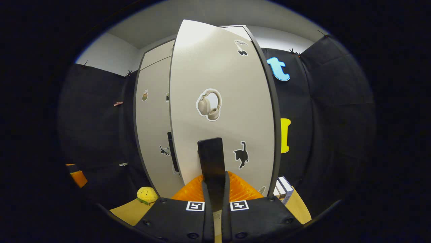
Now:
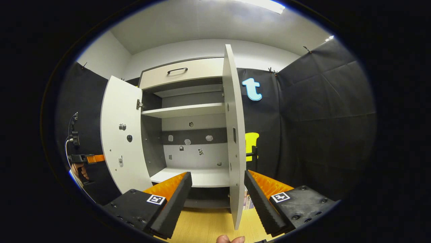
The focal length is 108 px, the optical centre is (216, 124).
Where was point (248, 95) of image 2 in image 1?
[274, 74]
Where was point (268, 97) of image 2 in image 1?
[297, 78]
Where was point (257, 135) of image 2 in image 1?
[288, 121]
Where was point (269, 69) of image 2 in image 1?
[291, 50]
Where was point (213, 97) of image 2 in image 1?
hidden
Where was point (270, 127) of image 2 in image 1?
[302, 113]
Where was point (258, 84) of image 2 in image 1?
[283, 64]
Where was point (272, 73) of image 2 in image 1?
[295, 54]
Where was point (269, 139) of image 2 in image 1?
[301, 126]
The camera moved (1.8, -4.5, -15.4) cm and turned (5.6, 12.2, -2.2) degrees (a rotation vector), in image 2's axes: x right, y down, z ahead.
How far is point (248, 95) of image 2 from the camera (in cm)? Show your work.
In image 1: (274, 74)
Lens distortion: too large to triangulate
Depth by eye ≈ 100.8 cm
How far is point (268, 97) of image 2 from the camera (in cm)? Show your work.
In image 1: (297, 78)
Lens distortion: too large to triangulate
Depth by eye ≈ 104.0 cm
